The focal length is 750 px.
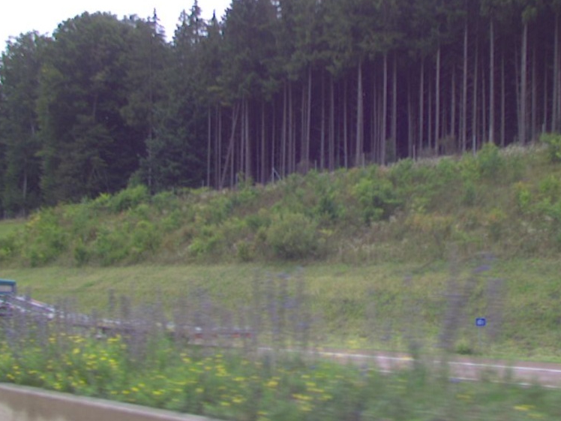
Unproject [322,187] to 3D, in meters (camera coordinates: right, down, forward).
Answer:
(2.82, -1.39, 49.14)

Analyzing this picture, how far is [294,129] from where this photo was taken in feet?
260

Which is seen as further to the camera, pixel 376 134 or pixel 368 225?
pixel 376 134

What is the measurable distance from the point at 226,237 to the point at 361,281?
15.7m

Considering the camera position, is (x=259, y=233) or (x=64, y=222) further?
(x=64, y=222)

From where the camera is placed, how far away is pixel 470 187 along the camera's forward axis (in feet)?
140

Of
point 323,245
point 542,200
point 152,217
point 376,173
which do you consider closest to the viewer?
point 542,200

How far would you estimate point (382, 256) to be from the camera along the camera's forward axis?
39.4 meters

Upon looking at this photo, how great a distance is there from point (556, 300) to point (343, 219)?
20.9 m

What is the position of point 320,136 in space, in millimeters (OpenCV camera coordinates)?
(4111, -7106, 74950)

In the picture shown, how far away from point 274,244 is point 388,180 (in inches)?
465

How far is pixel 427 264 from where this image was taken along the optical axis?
36554 millimetres

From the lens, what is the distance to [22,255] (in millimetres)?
72112

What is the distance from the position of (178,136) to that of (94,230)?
54.7 ft

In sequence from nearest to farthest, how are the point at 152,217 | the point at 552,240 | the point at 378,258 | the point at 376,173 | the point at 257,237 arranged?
the point at 552,240, the point at 378,258, the point at 257,237, the point at 376,173, the point at 152,217

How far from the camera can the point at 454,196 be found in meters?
44.3

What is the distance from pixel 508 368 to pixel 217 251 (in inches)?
1829

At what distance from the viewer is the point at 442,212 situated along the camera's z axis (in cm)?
4273

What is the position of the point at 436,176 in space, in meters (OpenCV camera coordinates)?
(9.62, -1.99, 45.70)

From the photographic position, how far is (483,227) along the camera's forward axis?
38.8 meters

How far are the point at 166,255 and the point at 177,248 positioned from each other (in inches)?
80.0

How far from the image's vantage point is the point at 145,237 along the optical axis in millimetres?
57830

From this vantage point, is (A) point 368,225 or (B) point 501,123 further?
(B) point 501,123
